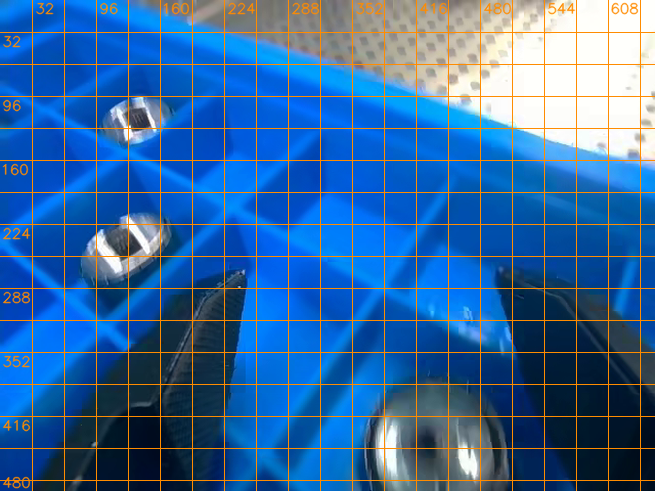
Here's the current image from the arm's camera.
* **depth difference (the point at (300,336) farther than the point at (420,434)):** 0.039 meters
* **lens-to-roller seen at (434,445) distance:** 0.094 meters
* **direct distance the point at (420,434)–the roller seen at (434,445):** 0.004 meters
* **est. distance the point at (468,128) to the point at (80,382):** 0.130 meters
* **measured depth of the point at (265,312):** 0.142 meters
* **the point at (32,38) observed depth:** 0.197 meters
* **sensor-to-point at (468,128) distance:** 0.118 meters
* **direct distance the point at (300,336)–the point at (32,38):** 0.203 meters
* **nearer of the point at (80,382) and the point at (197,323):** The point at (197,323)
